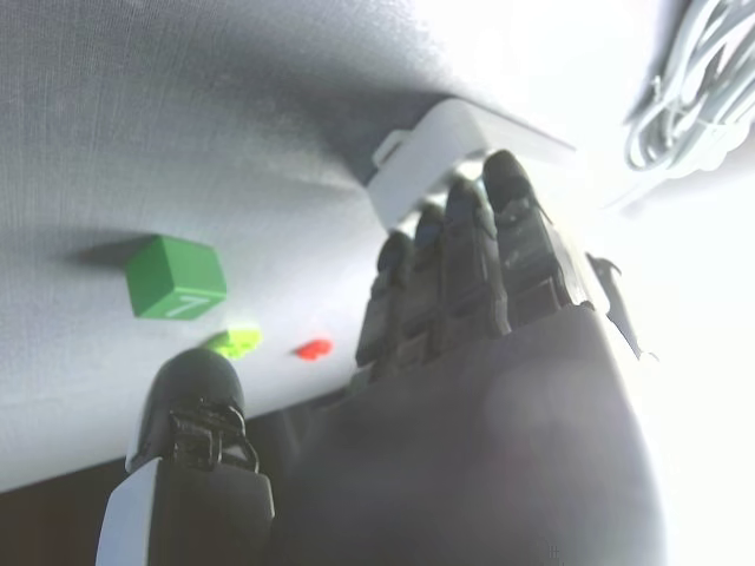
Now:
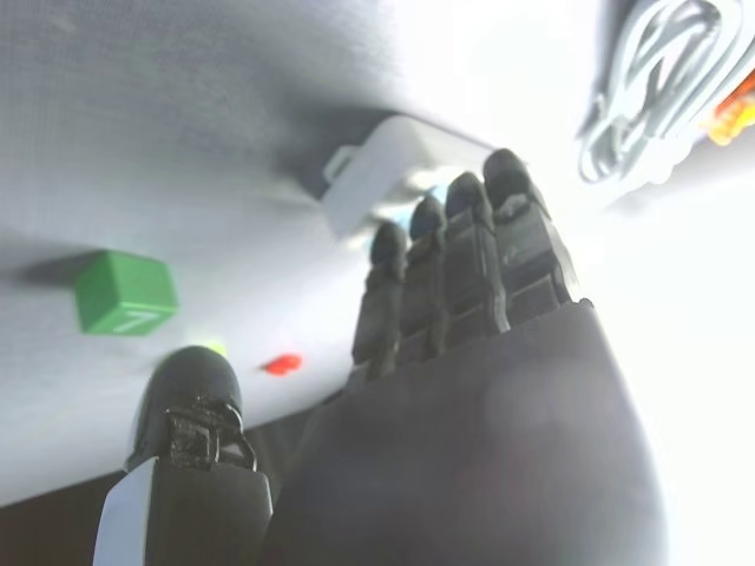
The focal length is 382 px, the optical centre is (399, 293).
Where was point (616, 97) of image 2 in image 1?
[675, 79]
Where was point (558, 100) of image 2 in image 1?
[612, 83]
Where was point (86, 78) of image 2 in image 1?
[153, 60]
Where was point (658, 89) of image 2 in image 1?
[718, 73]
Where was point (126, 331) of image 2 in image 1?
[176, 316]
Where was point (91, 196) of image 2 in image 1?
[148, 181]
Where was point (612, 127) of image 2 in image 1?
[665, 111]
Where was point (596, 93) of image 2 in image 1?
[652, 75]
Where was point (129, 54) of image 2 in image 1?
[196, 35]
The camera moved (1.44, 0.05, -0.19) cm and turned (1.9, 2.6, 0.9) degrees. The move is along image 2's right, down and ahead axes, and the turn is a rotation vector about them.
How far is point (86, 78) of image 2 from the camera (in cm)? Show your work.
Match in image 1: (153, 60)
Lens distortion: small
Corrected for the turn = (153, 60) rotated by (-1.9, -2.6, -0.9) degrees = (129, 74)
Shift in x = 129 - 86 = 43 px
Pixels from centre = 129 - 399 = -270 px
Depth = (focal length * move right - pixels from centre * move ahead) / shift = (382 * 1.44 - (-270) * (-0.19)) / 43 = (550.08 - 51.3) / 43 = 498.78 / 43 = 11.6 cm
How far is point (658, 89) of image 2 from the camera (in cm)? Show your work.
Match in image 1: (718, 73)
Lens distortion: too large to triangulate
Depth ≈ 22.0 cm
